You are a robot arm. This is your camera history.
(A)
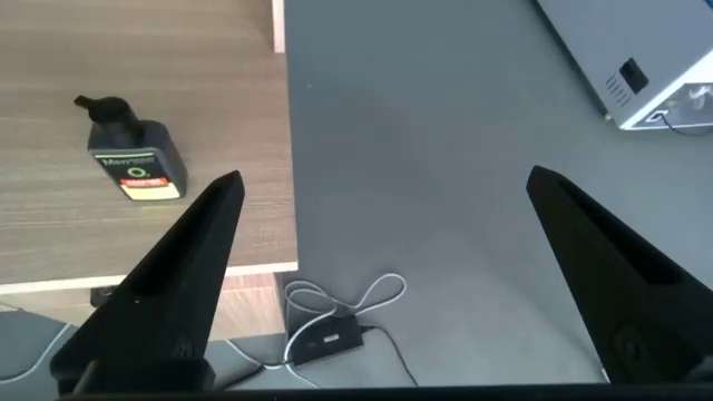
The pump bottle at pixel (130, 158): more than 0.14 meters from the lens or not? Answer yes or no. yes
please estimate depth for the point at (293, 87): Depth: 1.41 meters.
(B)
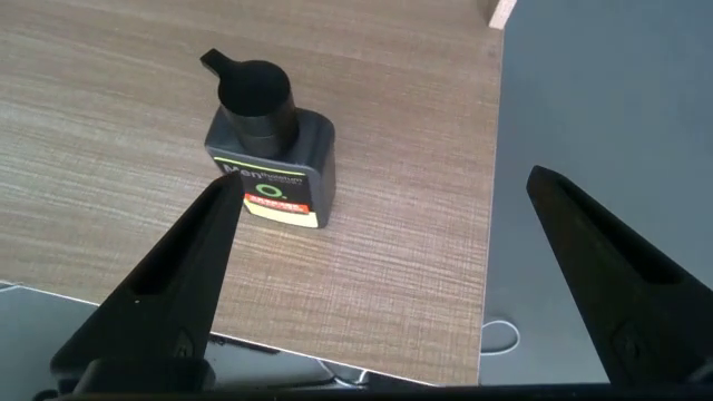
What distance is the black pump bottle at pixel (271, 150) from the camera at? Approximately 0.18 meters.
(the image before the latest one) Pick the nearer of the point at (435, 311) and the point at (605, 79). That would be the point at (435, 311).
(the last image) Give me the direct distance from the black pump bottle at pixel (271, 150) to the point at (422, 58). I'd say 0.22 meters.
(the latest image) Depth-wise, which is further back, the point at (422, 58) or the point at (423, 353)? The point at (422, 58), it's more distant.
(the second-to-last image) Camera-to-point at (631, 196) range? 1.45 meters from the camera.
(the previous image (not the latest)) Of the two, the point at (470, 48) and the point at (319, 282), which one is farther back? The point at (470, 48) is farther.
